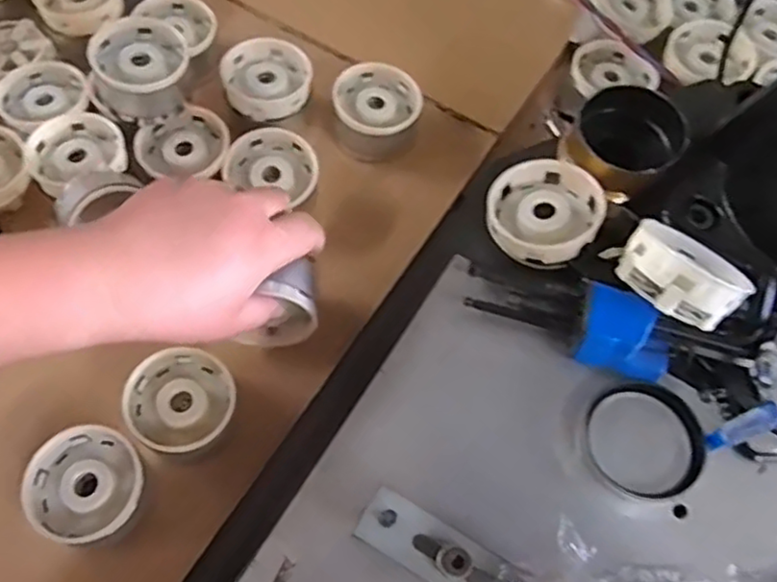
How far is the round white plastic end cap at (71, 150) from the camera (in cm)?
46.7
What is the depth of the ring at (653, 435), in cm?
36.6
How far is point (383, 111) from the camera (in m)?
0.499
